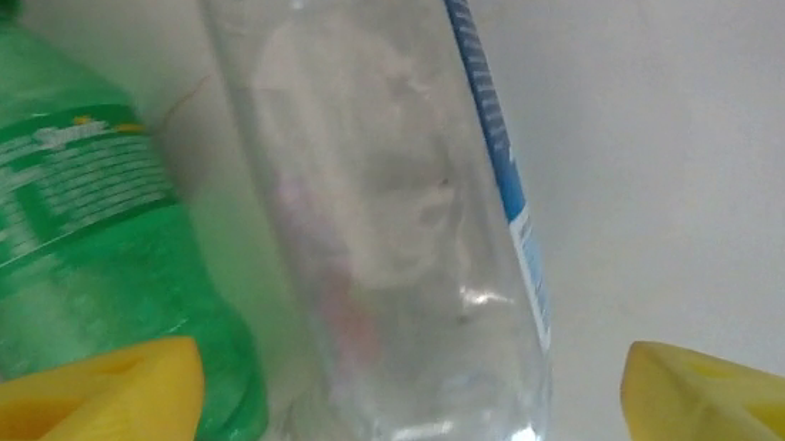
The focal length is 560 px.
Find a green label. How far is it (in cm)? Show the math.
Pixel: (47, 180)
Edge pixels: (14, 126), (62, 242)
Size in the image = sqrt((62 - 14)^2 + (242 - 126)^2) = 126 px
True size ≈ 2.9 cm
Distance from the camera = focal length * true size / size in the image = 560 * 2.9 / 126 = 12.9 cm
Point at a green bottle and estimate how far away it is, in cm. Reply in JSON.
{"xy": [76, 263], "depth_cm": 12.6}
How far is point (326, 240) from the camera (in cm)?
12.2
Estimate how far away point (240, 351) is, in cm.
14.2
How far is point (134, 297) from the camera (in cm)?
12.8
